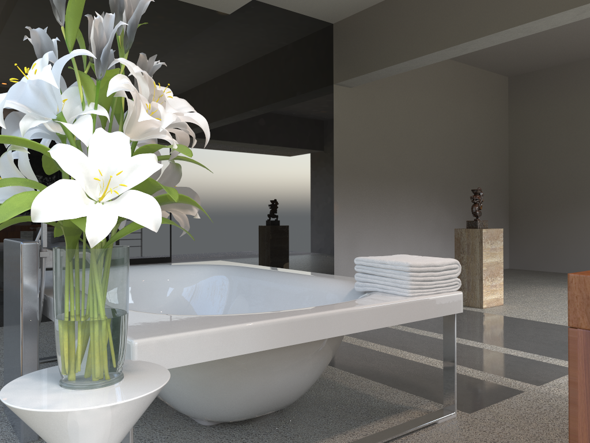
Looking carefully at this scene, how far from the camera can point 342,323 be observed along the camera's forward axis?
163 cm

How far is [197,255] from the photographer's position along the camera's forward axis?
4752mm

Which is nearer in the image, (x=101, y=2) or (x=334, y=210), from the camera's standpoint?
(x=101, y=2)

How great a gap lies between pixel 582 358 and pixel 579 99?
297 inches

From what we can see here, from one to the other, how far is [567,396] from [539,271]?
19.1 ft

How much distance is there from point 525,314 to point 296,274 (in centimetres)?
250

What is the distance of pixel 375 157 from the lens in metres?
6.20

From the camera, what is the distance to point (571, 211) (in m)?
7.25

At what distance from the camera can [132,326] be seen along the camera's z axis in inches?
54.6

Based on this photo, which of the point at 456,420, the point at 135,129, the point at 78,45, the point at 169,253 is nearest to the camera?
the point at 135,129

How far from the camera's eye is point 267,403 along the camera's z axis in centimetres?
184

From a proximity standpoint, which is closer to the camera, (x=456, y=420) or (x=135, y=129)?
(x=135, y=129)

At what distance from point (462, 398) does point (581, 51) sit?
626cm

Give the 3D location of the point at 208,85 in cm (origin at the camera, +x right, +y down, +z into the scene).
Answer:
(-82, -124, 483)

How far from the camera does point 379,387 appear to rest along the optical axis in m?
2.40

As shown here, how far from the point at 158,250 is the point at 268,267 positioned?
5.94ft

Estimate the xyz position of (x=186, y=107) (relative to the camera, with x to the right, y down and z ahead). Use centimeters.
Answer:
(-22, -23, 106)

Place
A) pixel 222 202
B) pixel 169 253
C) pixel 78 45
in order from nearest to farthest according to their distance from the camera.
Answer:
pixel 78 45
pixel 169 253
pixel 222 202

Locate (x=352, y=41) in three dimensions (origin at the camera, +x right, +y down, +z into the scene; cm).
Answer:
(62, -189, 555)

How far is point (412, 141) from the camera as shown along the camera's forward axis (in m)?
6.61

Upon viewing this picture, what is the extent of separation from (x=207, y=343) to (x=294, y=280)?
4.26 ft

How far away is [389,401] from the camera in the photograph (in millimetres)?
2220
